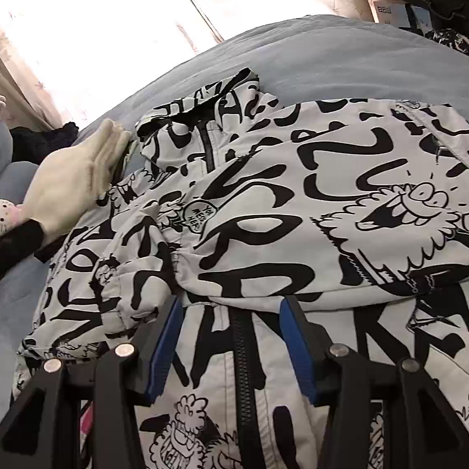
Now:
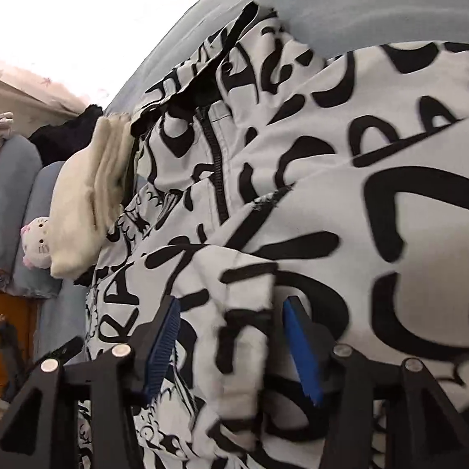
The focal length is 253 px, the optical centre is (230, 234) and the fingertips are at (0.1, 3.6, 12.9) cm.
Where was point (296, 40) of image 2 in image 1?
[270, 93]
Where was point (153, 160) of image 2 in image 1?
[157, 148]
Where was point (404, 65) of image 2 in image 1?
[326, 109]
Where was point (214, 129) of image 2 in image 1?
[208, 134]
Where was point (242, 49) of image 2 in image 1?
[234, 94]
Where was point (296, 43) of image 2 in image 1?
[269, 95]
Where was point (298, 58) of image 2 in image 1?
[269, 102]
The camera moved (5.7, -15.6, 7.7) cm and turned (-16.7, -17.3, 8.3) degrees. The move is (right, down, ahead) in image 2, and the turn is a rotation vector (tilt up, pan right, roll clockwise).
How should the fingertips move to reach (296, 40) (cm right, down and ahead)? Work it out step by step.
Match in image 1: (270, 93)
Lens distortion: too large to triangulate
Estimated depth ≈ 20.3 cm
Right of the camera ≈ 7.1 cm
Down from the camera ≈ -20.7 cm
Offset = (right, down, depth) − fingertips = (7.1, -20.7, 20.3) − (0.1, 3.6, 12.9) = (7.0, -24.3, 7.4) cm
Between the fingers? no
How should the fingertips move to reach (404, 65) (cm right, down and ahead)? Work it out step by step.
Match in image 1: (326, 109)
Lens distortion: noticeable, but triangulation still works here
Corrected for the turn = (326, 109) rotated by (16.7, 17.3, -8.3) degrees = (435, -73)
Disparity in y = -73 − 65 = -138 px
Pixels from centre = -73 − 234 = -307 px
Depth = (focal length × move down − pixels from centre × move ahead) / disparity = (253 × (-15.6) − (-307) × 7.7) / (-138) = (-3946.8 − (-2363.9)) / (-138) = -1582.9 / (-138) = 11.5 cm
Right of the camera ≈ 12.3 cm
Down from the camera ≈ -11.9 cm
Offset = (right, down, depth) − fingertips = (12.3, -11.9, 11.5) − (0.1, 3.6, 12.9) = (12.2, -15.5, -1.4) cm
Between the fingers? no
